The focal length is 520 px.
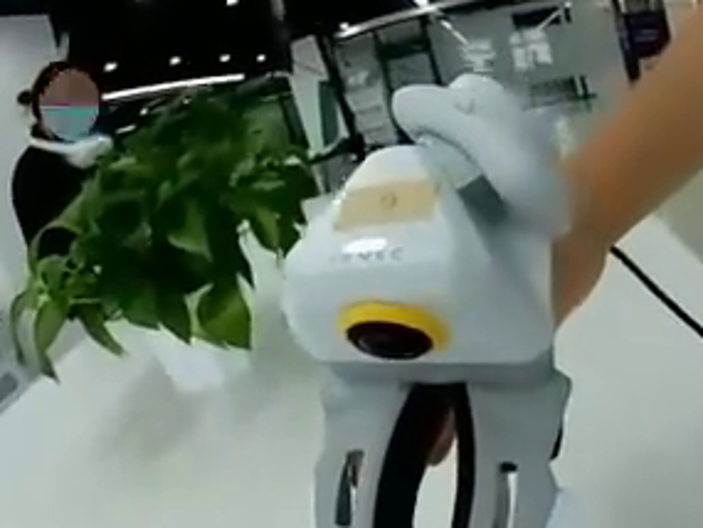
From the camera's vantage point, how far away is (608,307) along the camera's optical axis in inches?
20.12

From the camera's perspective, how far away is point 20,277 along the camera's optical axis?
2.661 meters

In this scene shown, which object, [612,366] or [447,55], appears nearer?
[612,366]

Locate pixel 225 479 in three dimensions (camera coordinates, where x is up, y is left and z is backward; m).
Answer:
(-0.191, 0.117, -0.434)

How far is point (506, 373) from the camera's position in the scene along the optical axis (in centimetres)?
14.9

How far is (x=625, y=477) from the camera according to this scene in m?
0.291

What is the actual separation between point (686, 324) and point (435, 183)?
42.7cm

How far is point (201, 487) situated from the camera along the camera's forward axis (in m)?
0.432

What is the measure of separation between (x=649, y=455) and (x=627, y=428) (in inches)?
1.42

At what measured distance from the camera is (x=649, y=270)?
559 millimetres

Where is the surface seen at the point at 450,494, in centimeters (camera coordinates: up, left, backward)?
(-16.2, -6.9, -33.7)

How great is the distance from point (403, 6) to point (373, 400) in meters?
5.967

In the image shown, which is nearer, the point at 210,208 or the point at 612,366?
the point at 612,366

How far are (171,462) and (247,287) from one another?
0.202m

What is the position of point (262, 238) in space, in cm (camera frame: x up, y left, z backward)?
(2.9, 9.6, -55.8)

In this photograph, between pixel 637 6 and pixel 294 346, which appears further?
pixel 637 6

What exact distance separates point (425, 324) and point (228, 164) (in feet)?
1.533

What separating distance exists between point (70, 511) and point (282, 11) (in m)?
1.781

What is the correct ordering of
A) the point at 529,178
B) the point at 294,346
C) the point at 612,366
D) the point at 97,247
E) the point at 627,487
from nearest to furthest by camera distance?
1. the point at 529,178
2. the point at 627,487
3. the point at 612,366
4. the point at 97,247
5. the point at 294,346

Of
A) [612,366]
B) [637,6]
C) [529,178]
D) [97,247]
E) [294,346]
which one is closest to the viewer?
[529,178]

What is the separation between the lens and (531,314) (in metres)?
0.131

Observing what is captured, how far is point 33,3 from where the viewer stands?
293.0cm

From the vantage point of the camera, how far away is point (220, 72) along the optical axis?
5.144m
